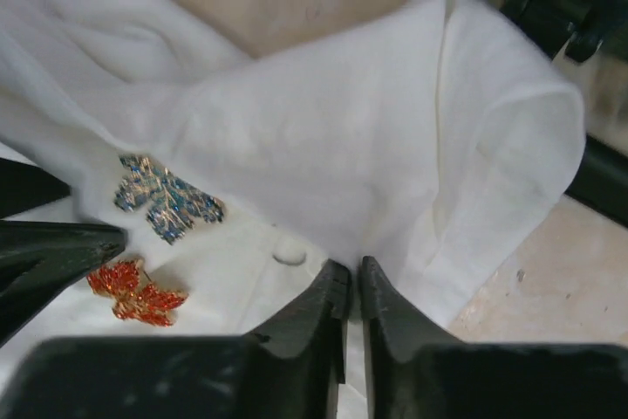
<question>To turn away from the red brooch, should the wrist camera pan left or right?</question>
<answer>right</answer>
<question>Which image direction, right or left, takes a centred tool away from the red brooch?</question>
<answer>right</answer>
